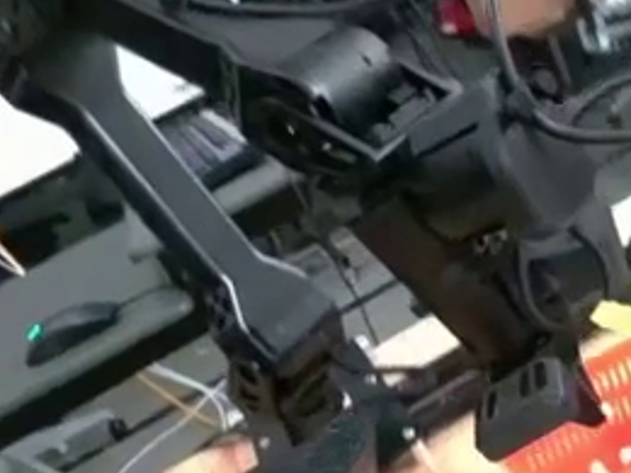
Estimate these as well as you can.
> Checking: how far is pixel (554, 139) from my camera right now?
356 millimeters or so.
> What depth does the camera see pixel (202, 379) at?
Roughly 2807 millimeters from the viewpoint.
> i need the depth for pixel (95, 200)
It's 3163 millimeters away.
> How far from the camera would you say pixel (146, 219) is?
Roughly 560 millimeters from the viewpoint.
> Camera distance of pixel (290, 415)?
585 millimeters.
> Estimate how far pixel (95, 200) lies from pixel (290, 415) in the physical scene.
Approximately 2706 millimeters.
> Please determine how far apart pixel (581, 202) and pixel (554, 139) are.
Close to 32 millimeters.
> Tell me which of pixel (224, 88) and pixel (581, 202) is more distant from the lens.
Pixel (224, 88), it's more distant.
